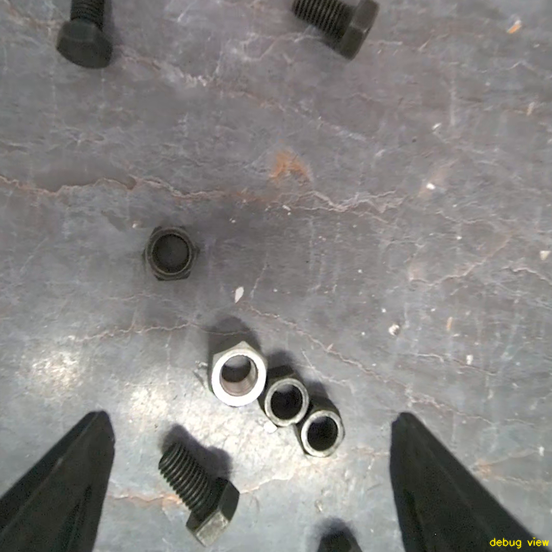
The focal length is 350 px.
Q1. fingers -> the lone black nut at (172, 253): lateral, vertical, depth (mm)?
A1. 31 to the left, 14 up, 70 forward

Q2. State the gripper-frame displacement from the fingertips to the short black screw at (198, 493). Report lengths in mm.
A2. 19 to the left, 65 down, 23 forward

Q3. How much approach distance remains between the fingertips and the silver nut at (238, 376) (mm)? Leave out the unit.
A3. 54

